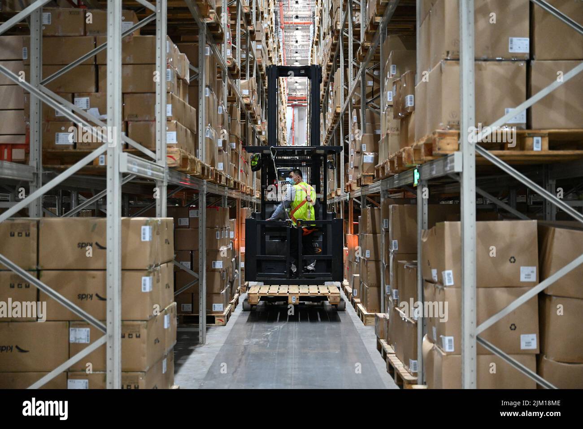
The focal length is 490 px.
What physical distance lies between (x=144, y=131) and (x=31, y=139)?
0.93 meters

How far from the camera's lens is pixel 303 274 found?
798cm

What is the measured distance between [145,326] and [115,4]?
2292 mm

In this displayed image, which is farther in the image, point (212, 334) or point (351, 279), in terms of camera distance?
point (351, 279)

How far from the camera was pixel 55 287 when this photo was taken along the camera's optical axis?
3.48 metres

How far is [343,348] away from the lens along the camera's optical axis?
245 inches

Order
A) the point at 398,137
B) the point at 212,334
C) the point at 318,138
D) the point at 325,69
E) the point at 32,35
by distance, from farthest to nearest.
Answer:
1. the point at 325,69
2. the point at 318,138
3. the point at 212,334
4. the point at 398,137
5. the point at 32,35

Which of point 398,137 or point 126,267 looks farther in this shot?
point 398,137

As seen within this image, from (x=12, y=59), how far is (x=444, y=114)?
3639mm

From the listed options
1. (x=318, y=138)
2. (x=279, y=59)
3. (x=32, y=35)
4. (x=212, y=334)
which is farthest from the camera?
(x=279, y=59)

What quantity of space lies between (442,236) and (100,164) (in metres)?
2.64

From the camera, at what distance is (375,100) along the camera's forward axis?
8047 mm

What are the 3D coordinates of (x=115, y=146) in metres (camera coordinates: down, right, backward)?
(-0.47, -1.20, -3.33)

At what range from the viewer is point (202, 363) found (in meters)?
5.53

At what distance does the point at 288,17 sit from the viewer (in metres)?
21.9

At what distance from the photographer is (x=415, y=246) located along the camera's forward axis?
17.9 ft

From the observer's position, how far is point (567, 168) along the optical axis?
409 cm

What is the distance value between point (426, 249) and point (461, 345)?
2.89 feet

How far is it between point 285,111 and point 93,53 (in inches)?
926

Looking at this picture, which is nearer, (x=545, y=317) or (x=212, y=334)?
(x=545, y=317)

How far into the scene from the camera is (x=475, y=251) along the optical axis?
3.36 metres

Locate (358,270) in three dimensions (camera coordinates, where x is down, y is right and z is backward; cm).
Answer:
(100, 121, -874)

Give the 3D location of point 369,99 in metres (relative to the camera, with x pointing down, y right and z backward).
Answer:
(-1.88, 1.28, -7.94)
